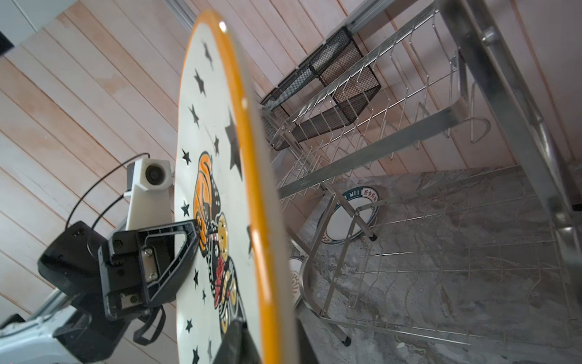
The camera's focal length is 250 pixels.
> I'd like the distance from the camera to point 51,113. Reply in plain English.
I'd estimate 58.6 cm.
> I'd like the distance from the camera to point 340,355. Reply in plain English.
I'd estimate 45.1 cm.
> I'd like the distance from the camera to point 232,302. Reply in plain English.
I'd estimate 10.9 cm.
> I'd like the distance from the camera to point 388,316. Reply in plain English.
I'd estimate 44.6 cm.
